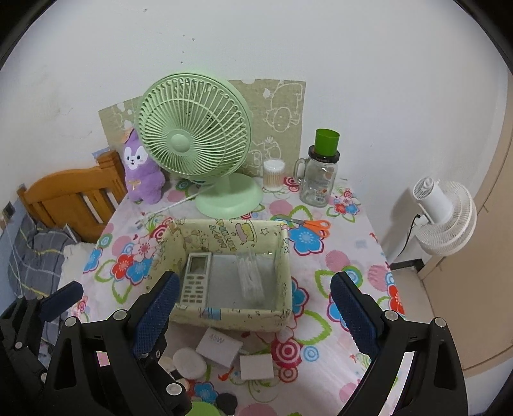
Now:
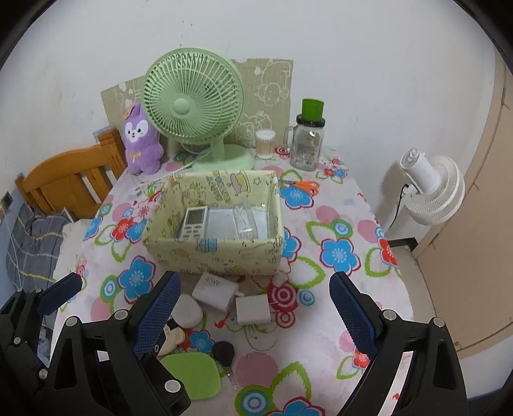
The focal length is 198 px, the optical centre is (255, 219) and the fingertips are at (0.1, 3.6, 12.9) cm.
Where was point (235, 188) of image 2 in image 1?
[240, 237]
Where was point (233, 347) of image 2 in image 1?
[236, 398]
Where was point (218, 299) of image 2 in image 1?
[222, 356]
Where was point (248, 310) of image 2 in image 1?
[251, 369]
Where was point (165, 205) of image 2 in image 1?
[165, 257]
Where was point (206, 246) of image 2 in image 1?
[210, 316]
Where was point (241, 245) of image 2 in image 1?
[246, 317]
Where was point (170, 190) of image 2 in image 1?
[171, 238]
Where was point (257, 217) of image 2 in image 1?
[263, 267]
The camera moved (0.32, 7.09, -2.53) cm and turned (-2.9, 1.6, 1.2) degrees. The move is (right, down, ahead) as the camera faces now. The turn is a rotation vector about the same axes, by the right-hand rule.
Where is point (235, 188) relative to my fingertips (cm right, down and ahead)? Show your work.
Match in image 1: (240, 237)
Lens distortion: small
Corrected for the turn = (240, 237) rotated by (2.9, -1.6, -1.2) degrees = (235, 227)
Shift in y = 227 - 188 = 39 px
Pixels from centre = 227 - 219 = 8 px
Depth = (focal length * move down - pixels from centre * move ahead) / shift = (198 * 7.09 - 8 * (-2.53)) / 39 = (1403.82 - (-20.24)) / 39 = 1424.06 / 39 = 36.5 cm
Right of the camera = (x - centre x) * depth / focal length = (235 - 255) * 36.5 / 198 = -3.7 cm
Down from the camera = (y - centre y) * depth / focal length = (188 - 219) * 36.5 / 198 = -5.7 cm
From the fingertips = (right, down, depth) - fingertips = (-3.7, -5.7, 36.5) - (0.1, 3.6, 12.9) = (-3.8, -9.3, 23.6) cm
Between the fingers? no
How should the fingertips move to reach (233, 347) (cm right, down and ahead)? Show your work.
Match in image 1: (236, 398)
Lens distortion: too large to triangulate
Depth by eye: about 23.0 cm
Right of the camera: about -3.0 cm
Down from the camera: about 17.6 cm
From the fingertips = (right, down, depth) - fingertips = (-3.0, 17.6, 23.0) - (0.1, 3.6, 12.9) = (-3.1, 14.0, 10.1) cm
Between the fingers? no
